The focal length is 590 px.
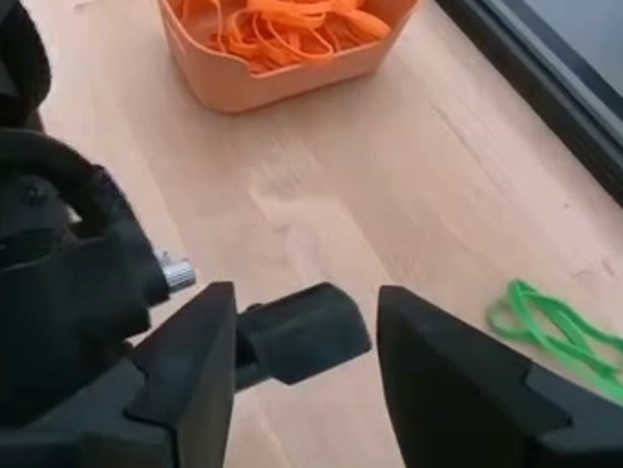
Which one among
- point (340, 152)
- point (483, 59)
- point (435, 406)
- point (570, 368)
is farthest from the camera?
point (483, 59)

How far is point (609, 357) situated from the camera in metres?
0.323

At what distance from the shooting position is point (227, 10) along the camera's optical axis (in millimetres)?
385

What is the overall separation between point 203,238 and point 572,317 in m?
0.199

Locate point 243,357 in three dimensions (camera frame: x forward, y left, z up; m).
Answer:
(0.145, 0.017, -0.030)

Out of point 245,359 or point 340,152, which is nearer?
point 245,359

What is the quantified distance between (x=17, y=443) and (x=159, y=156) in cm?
31.9

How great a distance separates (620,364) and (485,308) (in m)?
0.072

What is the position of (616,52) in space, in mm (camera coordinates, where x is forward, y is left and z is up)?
(1816, -897, 540)

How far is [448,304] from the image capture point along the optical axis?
32.4cm

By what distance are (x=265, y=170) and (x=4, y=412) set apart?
26.7cm

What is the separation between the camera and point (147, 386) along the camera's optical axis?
66 mm

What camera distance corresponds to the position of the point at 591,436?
0.203 feet

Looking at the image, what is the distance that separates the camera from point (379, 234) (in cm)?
33.9

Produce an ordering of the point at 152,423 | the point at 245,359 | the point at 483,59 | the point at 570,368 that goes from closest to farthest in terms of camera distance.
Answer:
1. the point at 152,423
2. the point at 245,359
3. the point at 570,368
4. the point at 483,59

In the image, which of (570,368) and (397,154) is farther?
(397,154)

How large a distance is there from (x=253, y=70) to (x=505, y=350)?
31.1 cm

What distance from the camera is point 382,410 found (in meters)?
0.290

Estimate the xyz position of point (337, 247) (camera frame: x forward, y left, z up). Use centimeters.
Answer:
(33.0, -1.3, -0.7)

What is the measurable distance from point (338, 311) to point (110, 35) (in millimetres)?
308

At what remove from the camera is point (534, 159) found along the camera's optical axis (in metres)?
0.385

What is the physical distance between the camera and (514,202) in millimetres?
366
